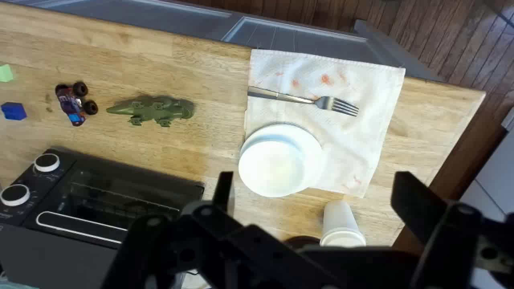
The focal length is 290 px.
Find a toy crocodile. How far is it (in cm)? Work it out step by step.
Position in the image: (161, 108)
Edges: (107, 109), (193, 112)
Apparent size = √((193 - 107)² + (112 - 109)²) = 86 px
Real size ≈ 16.9 cm
Distance from the camera = focal length · real size / apparent size = 290 · 16.9 / 86 = 57.0 cm
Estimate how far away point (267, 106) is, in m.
0.57
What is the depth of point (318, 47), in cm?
64.8
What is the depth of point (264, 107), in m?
0.57
